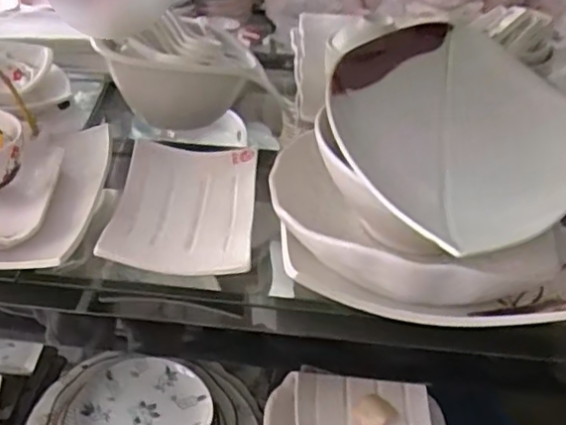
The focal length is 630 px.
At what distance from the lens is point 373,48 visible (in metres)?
0.717

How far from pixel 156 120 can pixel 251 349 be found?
1.411ft

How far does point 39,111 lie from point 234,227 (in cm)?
33.4

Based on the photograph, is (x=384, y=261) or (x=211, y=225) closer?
(x=384, y=261)

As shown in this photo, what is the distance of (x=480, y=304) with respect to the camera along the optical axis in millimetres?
589

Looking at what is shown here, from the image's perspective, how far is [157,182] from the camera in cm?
71.1

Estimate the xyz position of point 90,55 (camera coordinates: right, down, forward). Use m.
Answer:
(-0.281, -0.228, 0.918)

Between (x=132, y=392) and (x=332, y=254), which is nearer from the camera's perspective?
(x=332, y=254)

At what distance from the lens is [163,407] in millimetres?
689

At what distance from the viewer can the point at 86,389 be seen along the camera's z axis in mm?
697

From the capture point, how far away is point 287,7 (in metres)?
2.133

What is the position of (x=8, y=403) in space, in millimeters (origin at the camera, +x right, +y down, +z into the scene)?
(-367, 255, 782)

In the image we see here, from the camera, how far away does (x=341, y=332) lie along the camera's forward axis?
22.66 inches

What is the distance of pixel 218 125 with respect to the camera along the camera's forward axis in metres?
1.128

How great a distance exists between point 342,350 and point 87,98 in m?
0.619

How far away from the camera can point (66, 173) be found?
69.7 cm

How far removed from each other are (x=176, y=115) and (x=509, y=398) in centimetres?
54.2

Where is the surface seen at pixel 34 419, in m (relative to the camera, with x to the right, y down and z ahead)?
(-0.310, 0.258, 0.732)

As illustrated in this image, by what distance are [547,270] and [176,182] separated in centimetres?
37.9

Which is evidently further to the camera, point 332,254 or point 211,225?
point 211,225

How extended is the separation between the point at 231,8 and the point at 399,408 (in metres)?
1.714
